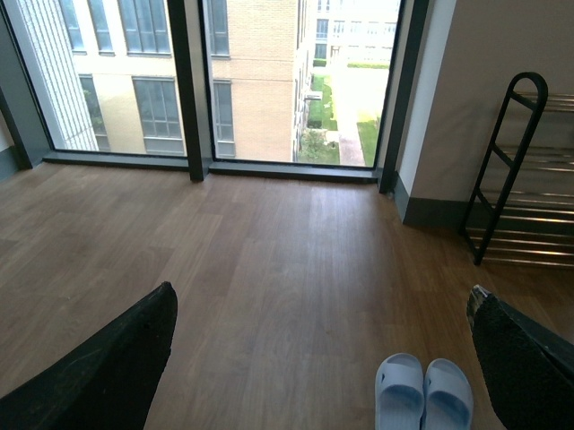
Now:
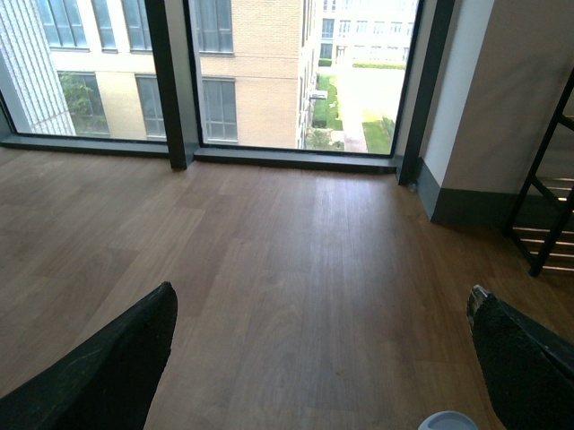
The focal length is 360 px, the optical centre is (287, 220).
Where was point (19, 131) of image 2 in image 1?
[56, 147]
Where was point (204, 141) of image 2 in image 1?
[217, 156]
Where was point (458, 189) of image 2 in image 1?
[423, 198]
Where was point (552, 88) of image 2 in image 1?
[488, 123]
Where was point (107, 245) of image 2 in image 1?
[148, 244]
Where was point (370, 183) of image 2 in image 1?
[356, 192]
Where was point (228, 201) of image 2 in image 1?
[240, 208]
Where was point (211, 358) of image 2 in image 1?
[237, 323]
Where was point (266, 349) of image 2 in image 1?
[277, 317]
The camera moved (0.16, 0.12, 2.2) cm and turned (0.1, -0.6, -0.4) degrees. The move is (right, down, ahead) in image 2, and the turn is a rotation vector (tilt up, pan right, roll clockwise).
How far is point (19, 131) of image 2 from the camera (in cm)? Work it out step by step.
Match in image 1: (56, 147)
Lens distortion: small
Corrected for the turn = (56, 147) rotated by (-0.1, 0.6, 0.4) degrees = (62, 147)
Shift in x = 62 - 19 = 43 px
Pixels from centre = 62 - 287 = -225 px
Depth = (focal length * move right - pixels from centre * move ahead) / shift = (360 * 0.16 - (-225) * 2.2) / 43 = (57.6 - (-495)) / 43 = 552.6 / 43 = 12.9 cm
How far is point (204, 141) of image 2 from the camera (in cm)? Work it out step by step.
Match in image 1: (217, 156)
Lens distortion: small
Corrected for the turn = (217, 156) rotated by (-0.1, 0.6, 0.4) degrees = (221, 156)
Shift in x = 221 - 204 = 17 px
Pixels from centre = 221 - 287 = -66 px
Depth = (focal length * move right - pixels from centre * move ahead) / shift = (360 * 0.16 - (-66) * 2.2) / 17 = (57.6 - (-145.2)) / 17 = 202.8 / 17 = 11.9 cm
